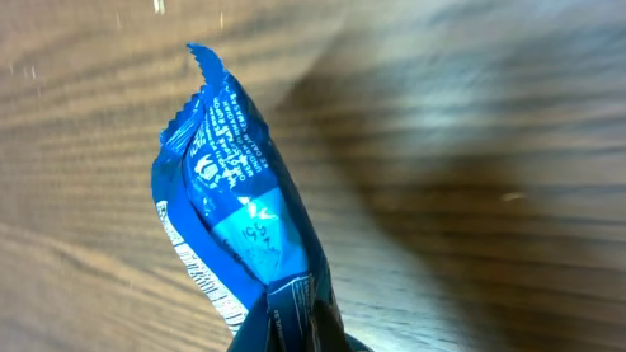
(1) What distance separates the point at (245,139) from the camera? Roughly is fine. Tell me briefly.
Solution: The point at (245,139) appears at a camera distance of 0.08 m.
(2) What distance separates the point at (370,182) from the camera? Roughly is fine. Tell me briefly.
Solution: The point at (370,182) appears at a camera distance of 0.15 m.
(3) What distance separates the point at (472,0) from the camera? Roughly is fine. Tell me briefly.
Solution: The point at (472,0) appears at a camera distance of 0.13 m.
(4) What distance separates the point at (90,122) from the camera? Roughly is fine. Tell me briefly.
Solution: The point at (90,122) appears at a camera distance of 0.20 m.
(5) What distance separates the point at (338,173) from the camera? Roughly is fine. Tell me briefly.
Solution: The point at (338,173) appears at a camera distance of 0.16 m.
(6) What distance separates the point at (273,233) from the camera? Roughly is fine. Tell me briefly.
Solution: The point at (273,233) appears at a camera distance of 0.08 m.
